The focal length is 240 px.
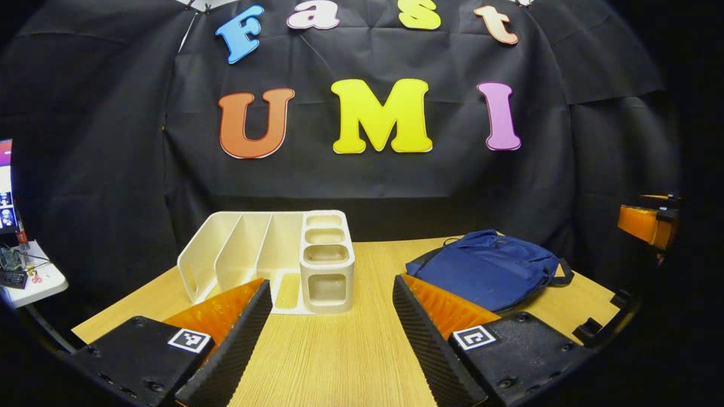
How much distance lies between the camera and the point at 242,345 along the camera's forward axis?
0.256 feet

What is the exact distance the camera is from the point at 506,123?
2.321ft

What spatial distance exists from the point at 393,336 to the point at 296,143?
0.707 m

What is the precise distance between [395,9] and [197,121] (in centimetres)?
96.1

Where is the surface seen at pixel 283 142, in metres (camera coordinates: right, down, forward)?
(-0.270, -0.240, 0.763)

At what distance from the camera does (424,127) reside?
0.763m

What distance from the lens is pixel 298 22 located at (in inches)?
26.26

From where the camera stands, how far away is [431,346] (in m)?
0.079

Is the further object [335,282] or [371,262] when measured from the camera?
[371,262]

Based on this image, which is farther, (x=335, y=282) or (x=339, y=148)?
(x=339, y=148)

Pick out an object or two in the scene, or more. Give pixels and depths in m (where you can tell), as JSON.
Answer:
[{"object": "wooden table", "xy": [331, 366]}, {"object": "small white side table", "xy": [31, 280]}, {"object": "white bookshelf rack", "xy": [267, 257]}, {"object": "blue schoolbag", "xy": [489, 272], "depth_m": 0.456}]

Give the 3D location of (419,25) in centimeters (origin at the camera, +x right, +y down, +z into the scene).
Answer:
(26.2, -77.0, 66.1)

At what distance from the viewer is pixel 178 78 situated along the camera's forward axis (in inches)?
25.42

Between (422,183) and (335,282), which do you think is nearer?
(335,282)

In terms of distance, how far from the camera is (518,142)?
2.350 ft

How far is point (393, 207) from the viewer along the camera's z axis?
0.817 m

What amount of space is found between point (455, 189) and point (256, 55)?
0.959 metres

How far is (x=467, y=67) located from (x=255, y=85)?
81.2 cm
